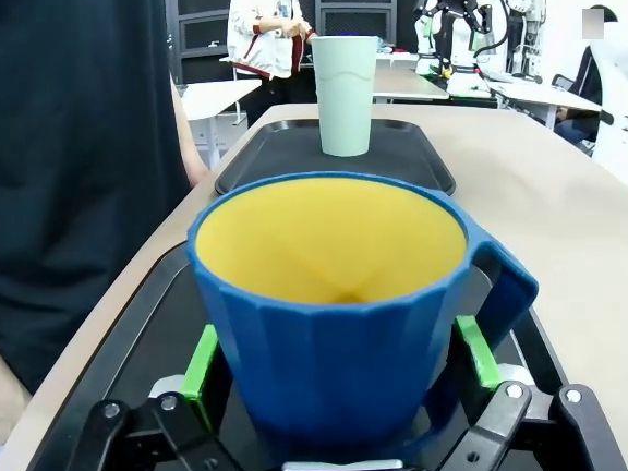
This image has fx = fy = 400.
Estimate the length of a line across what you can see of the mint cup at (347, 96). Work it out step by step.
Real size: about 7.2 cm
Edges: (317, 96), (372, 96)
Size in pixels = 372 - 317 = 55 px
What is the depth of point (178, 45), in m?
4.701
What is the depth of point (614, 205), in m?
0.407
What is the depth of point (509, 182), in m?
0.455
